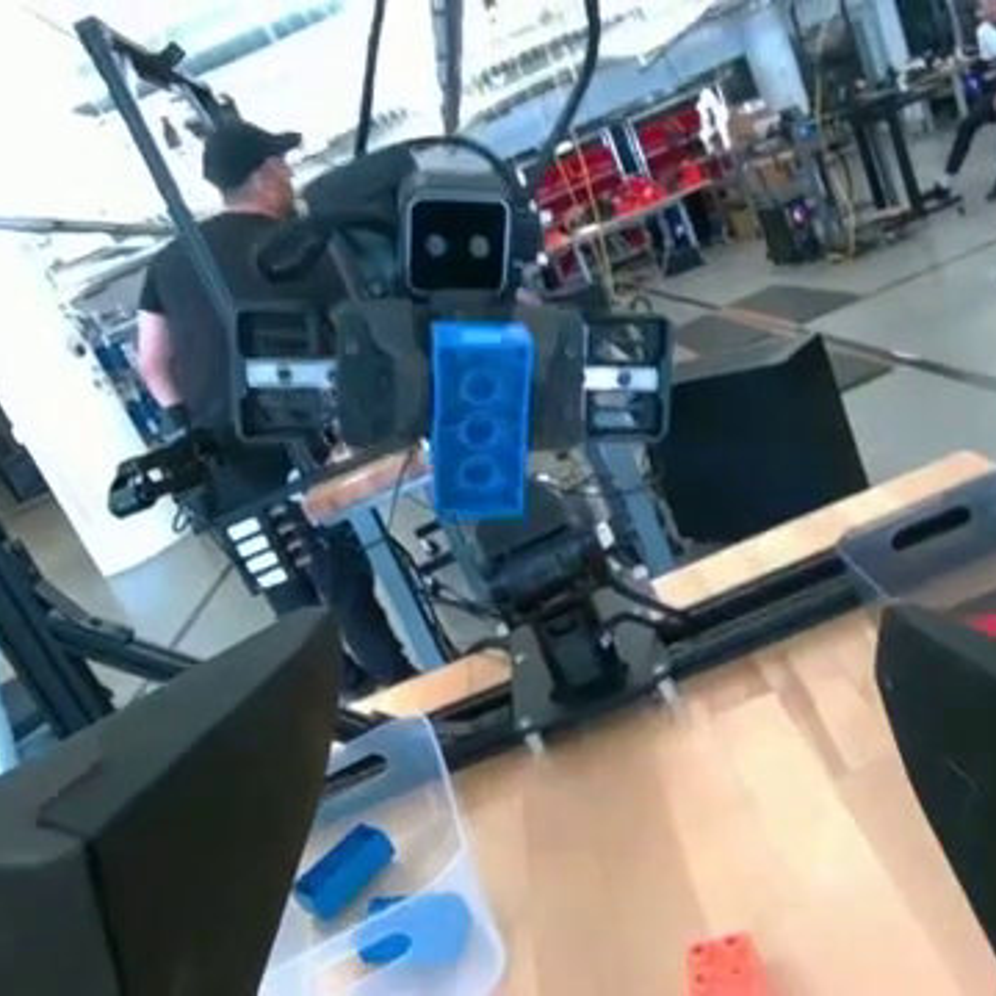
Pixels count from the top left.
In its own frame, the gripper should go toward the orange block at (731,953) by 78 millimetres right and 296 millimetres down.
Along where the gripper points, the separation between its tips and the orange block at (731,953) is 221 millimetres.
